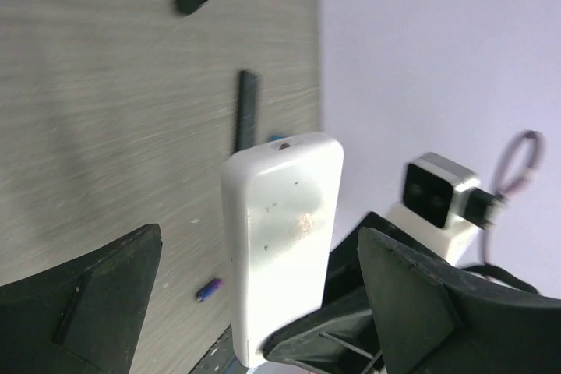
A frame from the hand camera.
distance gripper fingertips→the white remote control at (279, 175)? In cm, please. 3.3
